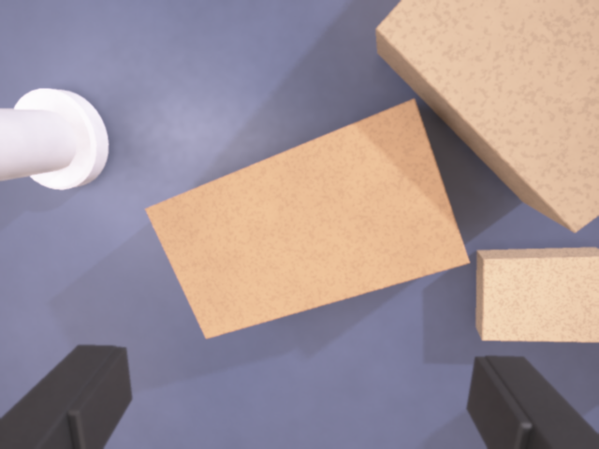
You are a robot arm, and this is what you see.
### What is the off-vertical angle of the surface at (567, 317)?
Approx. 90°

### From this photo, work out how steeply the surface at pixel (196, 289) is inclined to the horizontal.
Approx. 0°

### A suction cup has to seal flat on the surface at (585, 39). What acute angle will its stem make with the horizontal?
Approx. 90°

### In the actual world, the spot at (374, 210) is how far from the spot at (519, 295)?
Approx. 14 centimeters

